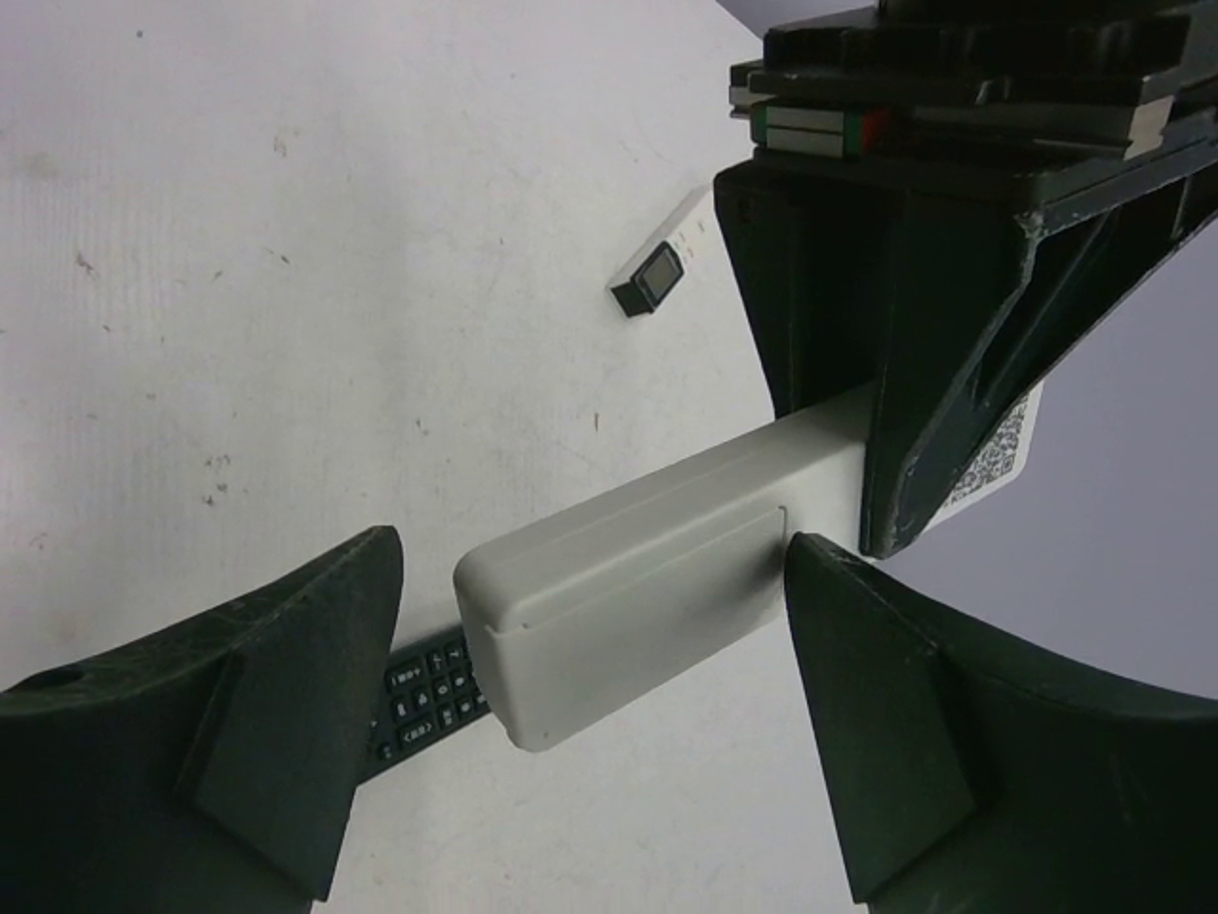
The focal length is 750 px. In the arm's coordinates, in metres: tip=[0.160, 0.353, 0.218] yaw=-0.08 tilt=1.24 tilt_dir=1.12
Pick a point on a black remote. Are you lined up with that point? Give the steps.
Black remote: pixel (429, 699)
Spot straight below the gripper: (590, 548)
Offset right in the picture ≈ 0.098 m (as if seen from straight overhead; perspective puts the point's pixel left of the landing spot)
Offset up in the picture ≈ -0.052 m
Picture right, in the arm's axes = (cos(yaw), sin(yaw)) = (cos(-0.08), sin(-0.08)) = (0.997, -0.080)
Picture up, in the arm's axes = (-sin(yaw), cos(yaw)) = (0.080, 0.997)
Move = offset right · picture right + offset up · picture up = 0.098 · (0.997, -0.080) + (-0.052) · (0.080, 0.997) = (0.094, -0.060) m
New position = tip + move = (0.160, 0.353) + (0.094, -0.060) = (0.254, 0.293) m
Distance to move = √(0.094² + (-0.060)²) = 0.112 m
Lined up (within 0.02 m)? 0.112 ≥ 0.02, so no
